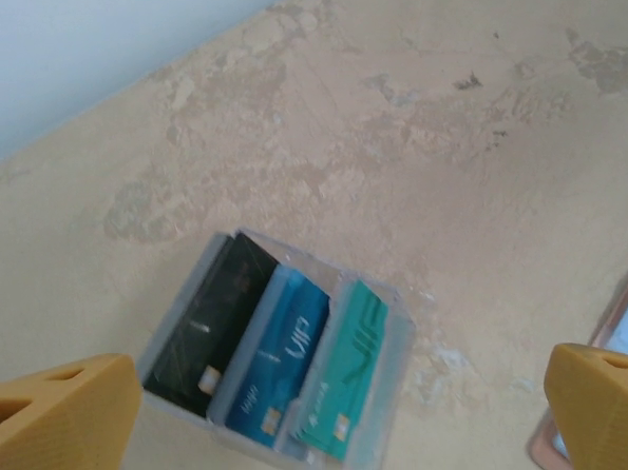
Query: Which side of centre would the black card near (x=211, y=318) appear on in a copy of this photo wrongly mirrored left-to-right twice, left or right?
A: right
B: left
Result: B
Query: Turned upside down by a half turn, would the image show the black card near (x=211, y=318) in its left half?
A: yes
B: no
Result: B
